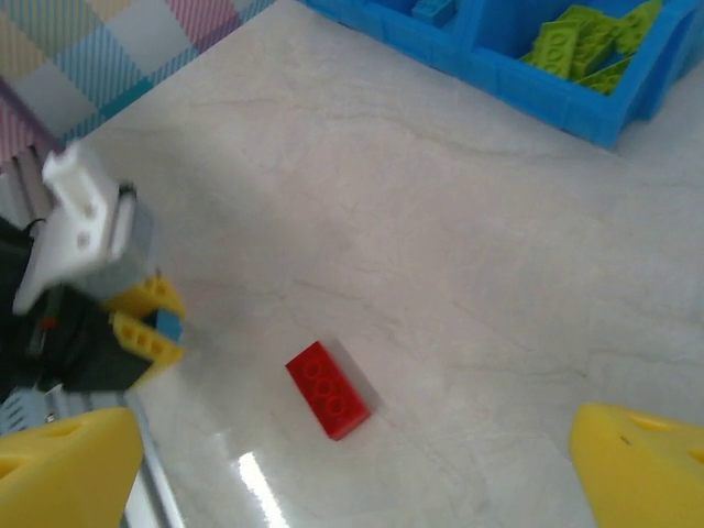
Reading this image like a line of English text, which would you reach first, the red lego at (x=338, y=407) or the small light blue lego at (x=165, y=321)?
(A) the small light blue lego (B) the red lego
A

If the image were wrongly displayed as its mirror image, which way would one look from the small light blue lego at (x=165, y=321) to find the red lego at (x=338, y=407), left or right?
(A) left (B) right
A

